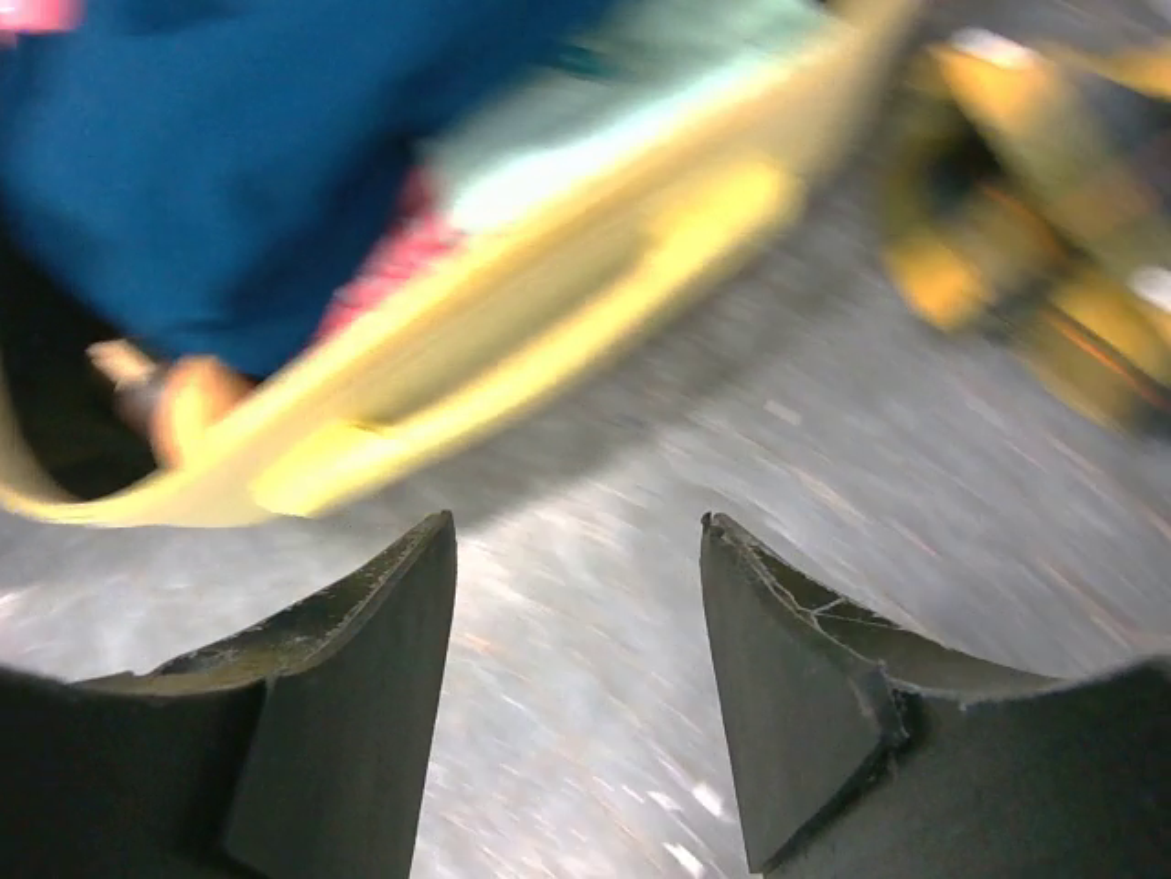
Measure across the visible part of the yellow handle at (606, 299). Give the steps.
True size ≈ 21.8 cm
Opposite edges: (281, 514), (793, 177)
Size in the image = √((793 − 281)² + (514 − 177)²) = 613 px
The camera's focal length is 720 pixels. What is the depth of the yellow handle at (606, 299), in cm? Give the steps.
Distance = focal length × true size / size in the image = 720 × 21.8 / 613 = 25.6 cm
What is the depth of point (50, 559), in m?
0.385
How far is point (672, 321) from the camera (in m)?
0.325
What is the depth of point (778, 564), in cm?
11.2
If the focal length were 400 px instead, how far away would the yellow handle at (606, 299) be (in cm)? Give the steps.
Distance = focal length × true size / size in the image = 400 × 21.8 / 613 = 14.2 cm
